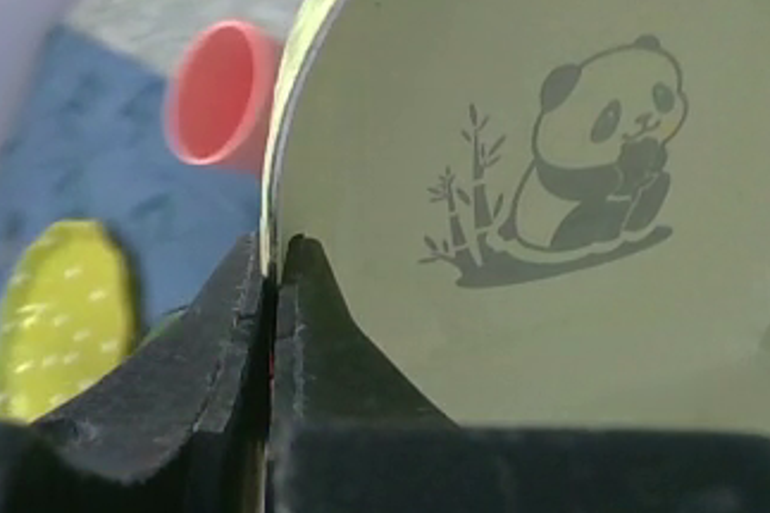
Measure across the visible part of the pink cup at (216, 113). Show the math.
Actual span ≈ 7.7 cm
Endpoints: (208, 164), (233, 23)
Apparent span = sqrt((233 - 208)^2 + (164 - 23)^2) = 143 px
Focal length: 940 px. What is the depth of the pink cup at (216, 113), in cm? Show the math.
Depth = focal length * actual span / apparent span = 940 * 7.7 / 143 = 50.6 cm
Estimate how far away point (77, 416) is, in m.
0.079
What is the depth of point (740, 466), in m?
0.033
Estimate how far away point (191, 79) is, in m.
0.523
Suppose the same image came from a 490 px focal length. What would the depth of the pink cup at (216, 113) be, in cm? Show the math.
Depth = focal length * actual span / apparent span = 490 * 7.7 / 143 = 26.4 cm
